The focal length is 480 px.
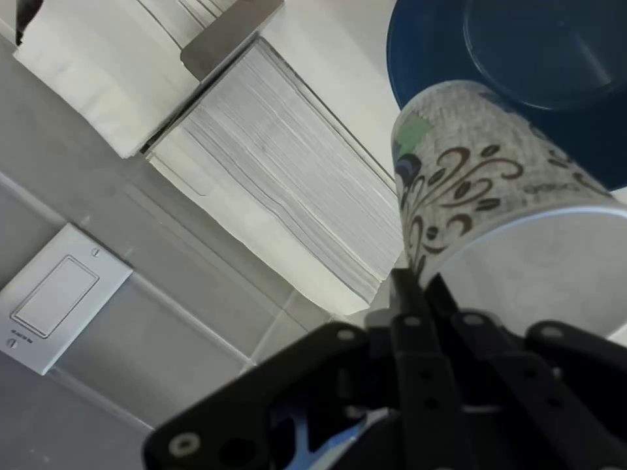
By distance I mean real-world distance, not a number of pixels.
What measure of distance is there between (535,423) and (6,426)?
45.8cm

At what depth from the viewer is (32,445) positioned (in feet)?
1.364

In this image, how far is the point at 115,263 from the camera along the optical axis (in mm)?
465

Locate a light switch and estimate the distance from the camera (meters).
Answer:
[51,299], 0.432 meters

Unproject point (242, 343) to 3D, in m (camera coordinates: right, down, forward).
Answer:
(-0.075, 0.117, 0.515)

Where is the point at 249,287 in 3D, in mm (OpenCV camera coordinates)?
(-69, 58, 529)

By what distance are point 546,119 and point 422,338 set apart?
0.286 metres

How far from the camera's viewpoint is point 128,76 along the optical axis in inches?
16.14

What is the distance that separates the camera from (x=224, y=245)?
0.523 meters

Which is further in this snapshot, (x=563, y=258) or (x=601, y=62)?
(x=601, y=62)

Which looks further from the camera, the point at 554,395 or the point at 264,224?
the point at 264,224

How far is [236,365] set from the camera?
0.510m

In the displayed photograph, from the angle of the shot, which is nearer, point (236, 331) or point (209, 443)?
point (209, 443)

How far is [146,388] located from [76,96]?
0.917 ft

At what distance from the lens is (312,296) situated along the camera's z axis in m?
0.483

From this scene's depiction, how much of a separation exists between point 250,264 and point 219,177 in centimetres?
14.7

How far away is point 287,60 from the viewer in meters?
0.442

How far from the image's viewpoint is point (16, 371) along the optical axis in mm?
418
